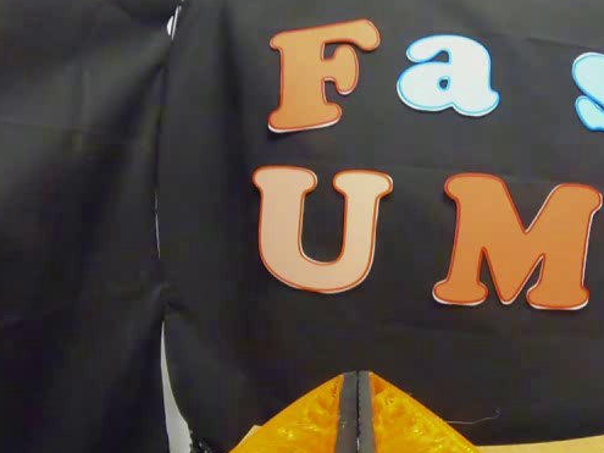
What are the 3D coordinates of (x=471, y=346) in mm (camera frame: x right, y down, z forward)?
(346, 289, 726)

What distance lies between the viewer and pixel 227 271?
92.9 centimetres

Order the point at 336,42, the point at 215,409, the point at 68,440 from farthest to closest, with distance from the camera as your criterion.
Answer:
the point at 215,409, the point at 336,42, the point at 68,440

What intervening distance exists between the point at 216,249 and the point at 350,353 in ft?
1.357

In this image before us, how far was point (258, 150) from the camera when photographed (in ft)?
2.864

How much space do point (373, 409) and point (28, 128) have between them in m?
0.756

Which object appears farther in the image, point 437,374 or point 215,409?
point 215,409

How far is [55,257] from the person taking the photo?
654mm

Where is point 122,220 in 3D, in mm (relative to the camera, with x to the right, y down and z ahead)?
(-416, -13, 836)

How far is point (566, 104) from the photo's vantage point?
0.653 meters

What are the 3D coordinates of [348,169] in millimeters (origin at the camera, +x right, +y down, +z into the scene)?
(95, -136, 803)

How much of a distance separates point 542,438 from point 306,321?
664 millimetres

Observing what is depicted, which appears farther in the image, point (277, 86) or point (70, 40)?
point (277, 86)

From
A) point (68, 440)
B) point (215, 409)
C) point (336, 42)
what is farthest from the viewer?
point (215, 409)

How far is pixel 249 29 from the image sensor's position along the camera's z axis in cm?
87.2

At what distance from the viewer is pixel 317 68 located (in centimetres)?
82.6

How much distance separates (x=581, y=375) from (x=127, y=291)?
1.065m

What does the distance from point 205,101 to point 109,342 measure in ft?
2.249

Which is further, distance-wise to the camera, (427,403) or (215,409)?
(215,409)

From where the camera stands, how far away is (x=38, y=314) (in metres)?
0.606

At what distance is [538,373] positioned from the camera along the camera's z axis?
26.71 inches

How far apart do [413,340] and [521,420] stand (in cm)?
36.1

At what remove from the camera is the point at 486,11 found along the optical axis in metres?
0.706
